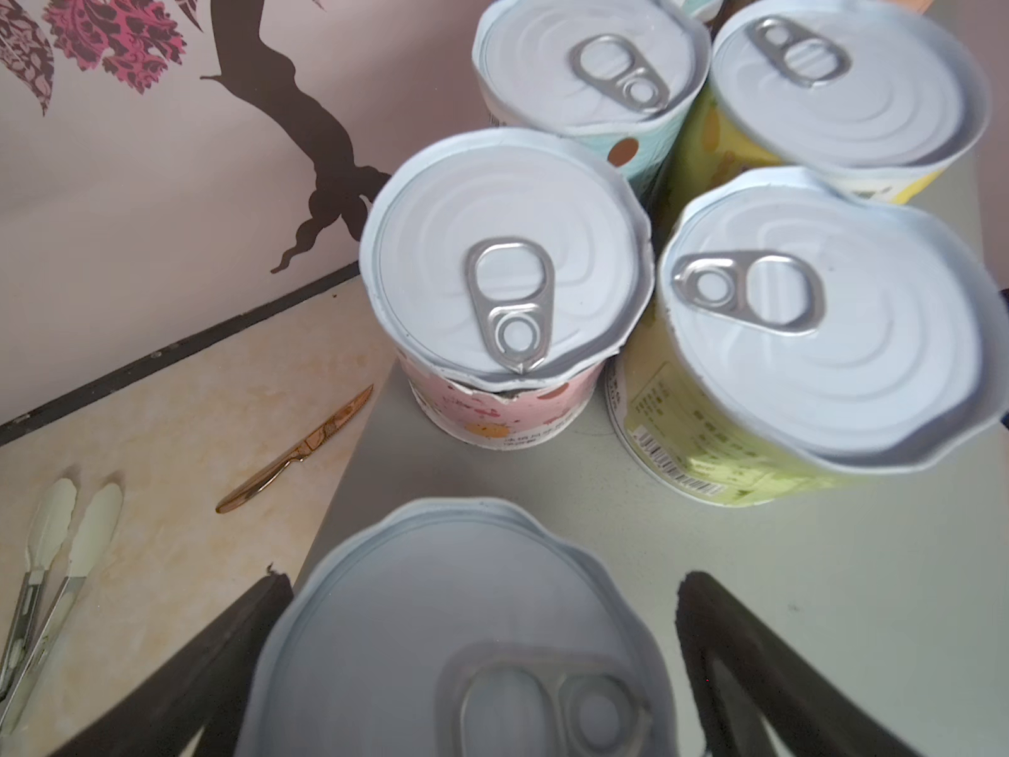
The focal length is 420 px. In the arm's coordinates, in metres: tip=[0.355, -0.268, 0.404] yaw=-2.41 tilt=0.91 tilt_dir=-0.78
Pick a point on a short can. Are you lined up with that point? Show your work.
Short can: pixel (450, 662)
Spot straight below the gripper: (476, 604)
Gap right in the image ≈ -0.004 m
Gap up in the image ≈ -0.007 m
Image right, in the arm's axes = (cos(yaw), sin(yaw)) = (cos(-2.41), sin(-2.41)) = (-0.744, -0.668)
Image up, in the arm's axes = (-sin(yaw), cos(yaw)) = (0.668, -0.744)
Move = gap right × image right + gap up × image up = -0.004 × (-0.744, -0.668) + (-0.007) × (0.668, -0.744) = (-0.002, 0.008) m
Target = tip + move = (0.355, -0.268) + (-0.002, 0.008) = (0.353, -0.260) m
Length of the move = √((-0.002)² + 0.008²) = 0.008 m
Lined up (within 0.02 m)? 0.008 < 0.02, so yes
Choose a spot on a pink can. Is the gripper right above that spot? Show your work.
Pink can: pixel (506, 287)
Spot straight below the gripper: (476, 604)
Gap right in the image ≈ 0.008 m
Gap up in the image ≈ 0.066 m
Image right, in the arm's axes = (cos(yaw), sin(yaw)) = (cos(-2.41), sin(-2.41)) = (-0.744, -0.668)
Image up, in the arm's axes = (-sin(yaw), cos(yaw)) = (0.668, -0.744)
Move = gap right × image right + gap up × image up = 0.008 × (-0.744, -0.668) + 0.066 × (0.668, -0.744) = (0.038, -0.054) m
Target = tip + move = (0.355, -0.268) + (0.038, -0.054) = (0.393, -0.322) m
Length of the move = √(0.038² + (-0.054)²) = 0.066 m
Lined up (within 0.02 m)? 0.066 ≥ 0.02, so no
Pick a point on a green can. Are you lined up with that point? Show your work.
Green can: pixel (830, 315)
Spot straight below the gripper: (476, 604)
Gap right in the image ≈ 0.083 m
Gap up in the image ≈ 0.057 m
Image right, in the arm's axes = (cos(yaw), sin(yaw)) = (cos(-2.41), sin(-2.41)) = (-0.744, -0.668)
Image up, in the arm's axes = (-sin(yaw), cos(yaw)) = (0.668, -0.744)
Move = gap right × image right + gap up × image up = 0.083 × (-0.744, -0.668) + 0.057 × (0.668, -0.744) = (-0.024, -0.098) m
Target = tip + move = (0.355, -0.268) + (-0.024, -0.098) = (0.331, -0.366) m
Length of the move = √((-0.024)² + (-0.098)²) = 0.101 m
Lined up (within 0.02 m)? 0.101 ≥ 0.02, so no
